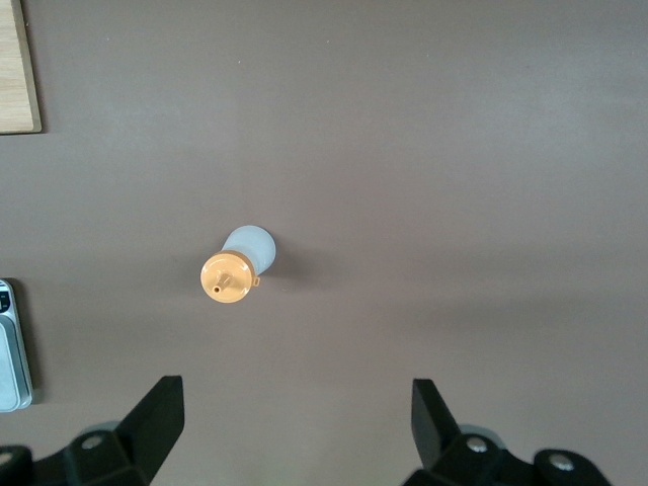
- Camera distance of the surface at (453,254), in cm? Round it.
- I'd estimate 56 cm.
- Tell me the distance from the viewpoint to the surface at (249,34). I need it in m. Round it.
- It's about 0.51 m away.
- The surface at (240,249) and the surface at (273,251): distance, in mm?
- 111 mm
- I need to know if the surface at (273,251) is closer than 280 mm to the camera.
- No.
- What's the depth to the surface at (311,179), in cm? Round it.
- Looks like 54 cm.
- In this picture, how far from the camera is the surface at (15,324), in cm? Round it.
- Roughly 57 cm from the viewpoint.
